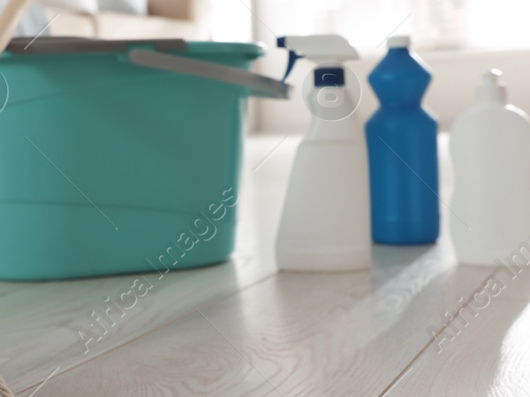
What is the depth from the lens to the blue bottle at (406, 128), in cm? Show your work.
Edges: (398, 35), (405, 244)
Real size across the view ≈ 25.7 cm
Size in the image = √((405 − 398)² + (244 − 35)²) = 209 px
Focal length ≈ 1050 px
Distance from the camera = focal length × real size ÷ size in the image = 1050 × 25.7 ÷ 209 = 129.1 cm
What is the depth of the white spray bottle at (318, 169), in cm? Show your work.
Edges: (323, 34), (323, 271)
Real size across the view ≈ 25.5 cm
Size in the image = 271 − 34 = 237 px
Distance from the camera = focal length × real size ÷ size in the image = 1050 × 25.5 ÷ 237 = 113.0 cm
